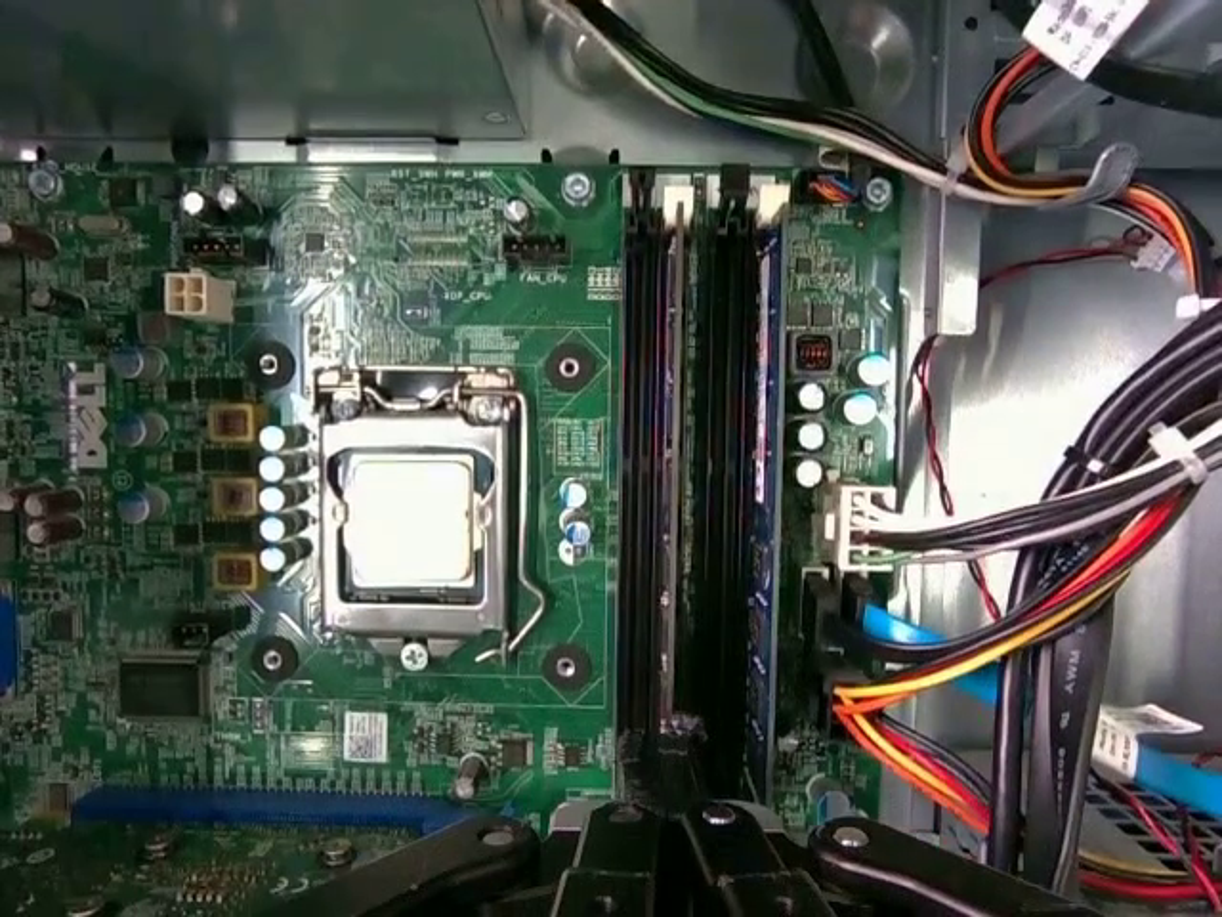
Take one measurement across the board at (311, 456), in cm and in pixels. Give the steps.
Real span: about 15.9 cm
Edge pixels: (311, 167), (311, 789)
Apparent span = 789 - 167 = 622 px
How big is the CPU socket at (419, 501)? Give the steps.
Real span: about 6.7 cm
Edge pixels: (419, 369), (419, 639)
Apparent span = 639 - 369 = 270 px
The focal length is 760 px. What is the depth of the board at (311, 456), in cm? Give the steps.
Distance = focal length * real span / apparent span = 760 * 15.9 / 622 = 19.4 cm
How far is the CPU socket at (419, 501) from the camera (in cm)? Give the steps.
Distance = focal length * real span / apparent span = 760 * 6.7 / 270 = 18.9 cm
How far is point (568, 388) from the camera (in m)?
0.19
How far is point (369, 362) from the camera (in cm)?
18.8
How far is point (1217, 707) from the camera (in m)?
0.21
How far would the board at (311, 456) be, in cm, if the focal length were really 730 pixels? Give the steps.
Distance = focal length * real span / apparent span = 730 * 15.9 / 622 = 18.7 cm
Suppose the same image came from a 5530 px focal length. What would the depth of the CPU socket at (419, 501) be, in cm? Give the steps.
Distance = focal length * real span / apparent span = 5530 * 6.7 / 270 = 137.2 cm
